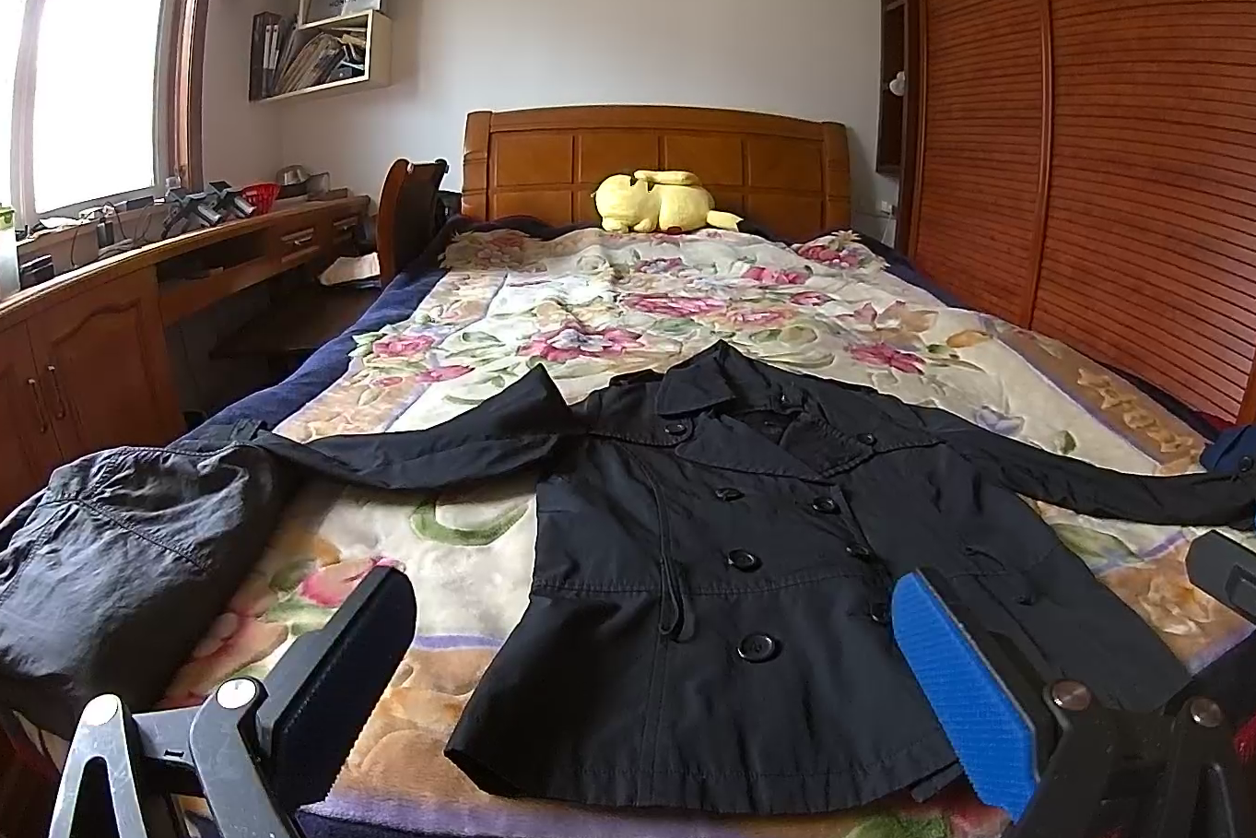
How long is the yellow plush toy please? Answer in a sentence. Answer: The actual length of the yellow plush toy is close to 36.6 cm.
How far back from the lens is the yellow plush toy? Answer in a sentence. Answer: From the look of it, the yellow plush toy is 167.2 cm from the camera.
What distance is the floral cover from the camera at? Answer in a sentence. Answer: From the lens, the floral cover is about 113.7 cm away.
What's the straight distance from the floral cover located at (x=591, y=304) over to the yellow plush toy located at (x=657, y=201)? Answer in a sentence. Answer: The distance of the floral cover located at (x=591, y=304) from the yellow plush toy located at (x=657, y=201) is about 70.3 cm.
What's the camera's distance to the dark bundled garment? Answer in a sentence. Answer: The distance from the camera to the dark bundled garment is 47.3 cm.
